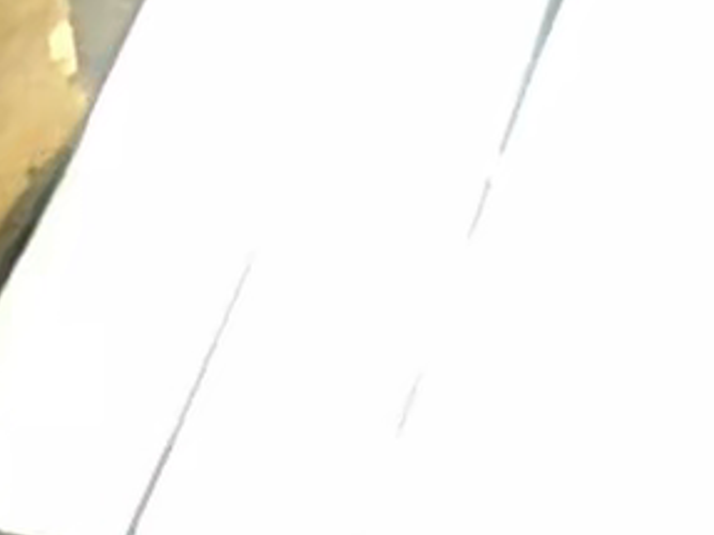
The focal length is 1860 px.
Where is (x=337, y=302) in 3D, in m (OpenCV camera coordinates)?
(-0.009, 0.016, 0.876)

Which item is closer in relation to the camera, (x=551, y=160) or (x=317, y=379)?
(x=317, y=379)

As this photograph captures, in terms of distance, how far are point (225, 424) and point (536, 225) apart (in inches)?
7.50

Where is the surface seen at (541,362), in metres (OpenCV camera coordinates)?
(0.085, 0.044, 0.857)

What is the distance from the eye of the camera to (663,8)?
0.998 meters

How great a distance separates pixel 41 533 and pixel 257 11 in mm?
328

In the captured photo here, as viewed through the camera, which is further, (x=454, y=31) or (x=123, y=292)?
(x=454, y=31)

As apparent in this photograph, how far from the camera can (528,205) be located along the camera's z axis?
0.921m

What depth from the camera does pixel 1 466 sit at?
0.830 metres

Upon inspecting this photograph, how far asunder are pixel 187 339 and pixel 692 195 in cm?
26.1

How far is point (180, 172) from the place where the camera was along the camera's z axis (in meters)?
0.922

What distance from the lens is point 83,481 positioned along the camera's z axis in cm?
82.3

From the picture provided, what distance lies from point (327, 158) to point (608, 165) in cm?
14.2

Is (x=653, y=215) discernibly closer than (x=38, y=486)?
No

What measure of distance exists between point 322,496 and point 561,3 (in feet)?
1.091

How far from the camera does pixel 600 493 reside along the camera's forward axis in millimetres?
811

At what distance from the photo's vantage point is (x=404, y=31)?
3.262ft

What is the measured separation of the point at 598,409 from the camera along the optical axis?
843mm

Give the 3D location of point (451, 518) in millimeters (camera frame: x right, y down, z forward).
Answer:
(41, 109, 807)

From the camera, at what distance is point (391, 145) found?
3.094ft

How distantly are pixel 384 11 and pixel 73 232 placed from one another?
0.710ft
